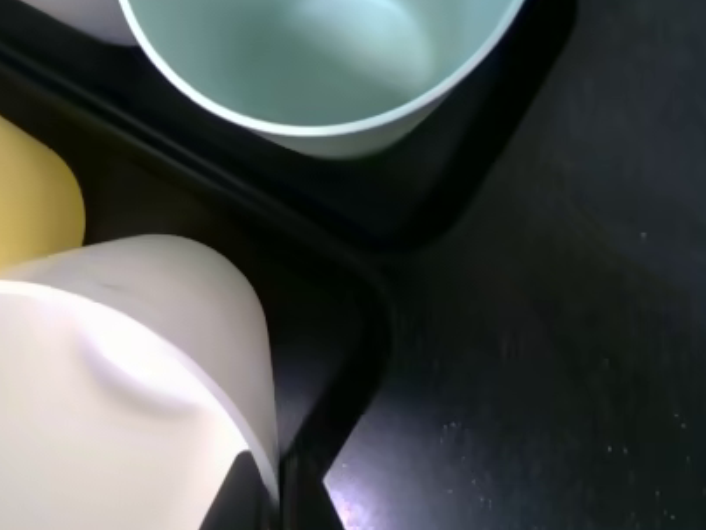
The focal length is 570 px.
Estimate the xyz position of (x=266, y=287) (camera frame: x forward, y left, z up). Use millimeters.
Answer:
(174, 27, -7)

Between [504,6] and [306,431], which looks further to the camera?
[306,431]

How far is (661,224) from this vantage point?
0.17 m

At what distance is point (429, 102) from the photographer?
95mm

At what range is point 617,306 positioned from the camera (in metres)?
0.17

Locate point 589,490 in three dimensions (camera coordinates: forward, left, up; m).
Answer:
(0.175, -0.068, -0.066)

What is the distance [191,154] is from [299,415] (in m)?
0.09

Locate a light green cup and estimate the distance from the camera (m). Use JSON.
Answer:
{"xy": [325, 46], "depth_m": 0.171}

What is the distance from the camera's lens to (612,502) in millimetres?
175

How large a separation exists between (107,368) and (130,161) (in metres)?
0.07

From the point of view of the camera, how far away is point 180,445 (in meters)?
0.14

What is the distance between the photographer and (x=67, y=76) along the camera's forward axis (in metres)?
0.17

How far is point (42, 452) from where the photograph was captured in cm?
11.2

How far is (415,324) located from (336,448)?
4.5 centimetres

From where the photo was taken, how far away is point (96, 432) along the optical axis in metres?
0.13

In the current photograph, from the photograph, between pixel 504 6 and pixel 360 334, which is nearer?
pixel 504 6

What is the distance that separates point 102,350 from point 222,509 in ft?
0.26
